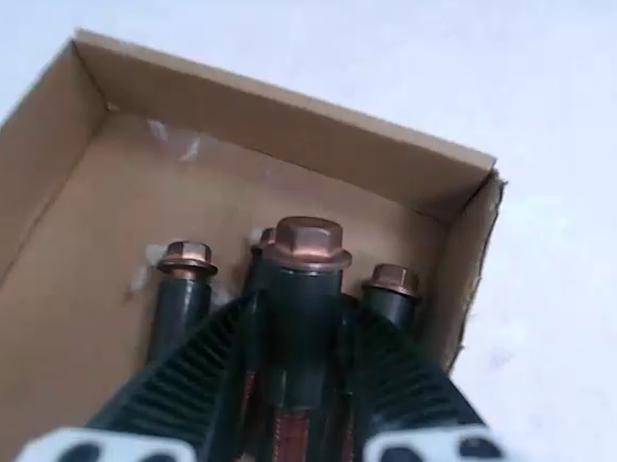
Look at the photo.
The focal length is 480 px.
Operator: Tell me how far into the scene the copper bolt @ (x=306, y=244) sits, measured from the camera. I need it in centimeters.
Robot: 12.1 centimeters.
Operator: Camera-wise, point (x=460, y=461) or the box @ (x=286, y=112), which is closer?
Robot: Point (x=460, y=461).
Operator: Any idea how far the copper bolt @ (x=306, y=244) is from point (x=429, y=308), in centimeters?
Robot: 6.6 centimeters.
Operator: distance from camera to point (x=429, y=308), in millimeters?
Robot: 166 millimeters.
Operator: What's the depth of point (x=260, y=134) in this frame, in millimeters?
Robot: 185 millimeters.
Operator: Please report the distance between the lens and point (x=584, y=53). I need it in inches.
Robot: 8.4 inches.
